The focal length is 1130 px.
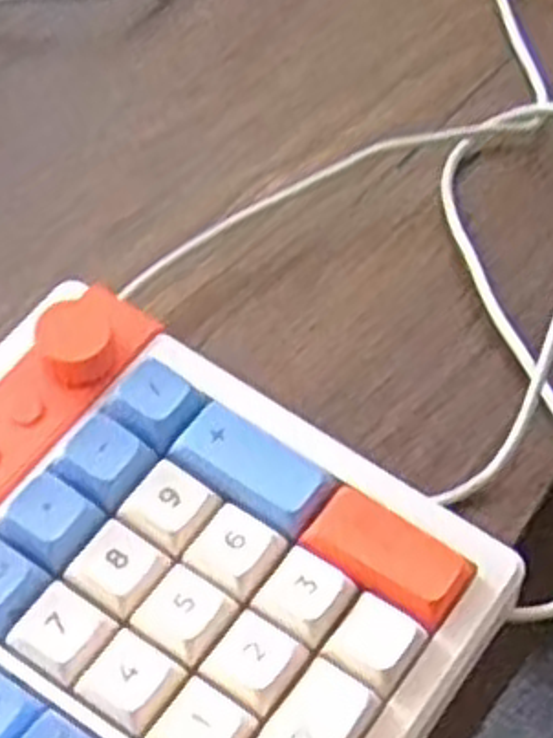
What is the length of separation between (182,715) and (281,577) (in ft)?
0.125

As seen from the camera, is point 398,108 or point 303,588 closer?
point 303,588

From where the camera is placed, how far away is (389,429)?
0.304m

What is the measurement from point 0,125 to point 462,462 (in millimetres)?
199

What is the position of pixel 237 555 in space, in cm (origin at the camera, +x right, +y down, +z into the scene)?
(-0.9, 4.2, 25.0)

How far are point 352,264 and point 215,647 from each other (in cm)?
14.1

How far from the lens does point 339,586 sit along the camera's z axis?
0.802 feet

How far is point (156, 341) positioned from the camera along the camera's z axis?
0.938 feet

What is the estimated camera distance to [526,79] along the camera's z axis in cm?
38.5

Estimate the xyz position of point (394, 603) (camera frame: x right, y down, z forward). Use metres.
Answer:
(0.026, 0.051, 0.244)

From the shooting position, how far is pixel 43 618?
242mm

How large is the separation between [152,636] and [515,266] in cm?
16.3

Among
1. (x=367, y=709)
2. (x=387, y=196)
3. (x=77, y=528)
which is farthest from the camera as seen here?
(x=387, y=196)

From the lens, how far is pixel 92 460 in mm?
260

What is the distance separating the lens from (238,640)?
0.789 feet

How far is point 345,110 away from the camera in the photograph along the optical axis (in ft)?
1.267

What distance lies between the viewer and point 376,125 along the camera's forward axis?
1.248 feet

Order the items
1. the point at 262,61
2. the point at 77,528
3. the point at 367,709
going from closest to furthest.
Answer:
the point at 367,709, the point at 77,528, the point at 262,61

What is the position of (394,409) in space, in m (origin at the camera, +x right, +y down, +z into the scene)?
(0.032, 0.011, 0.307)

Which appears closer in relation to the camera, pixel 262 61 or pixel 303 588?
pixel 303 588

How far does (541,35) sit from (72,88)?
0.158m
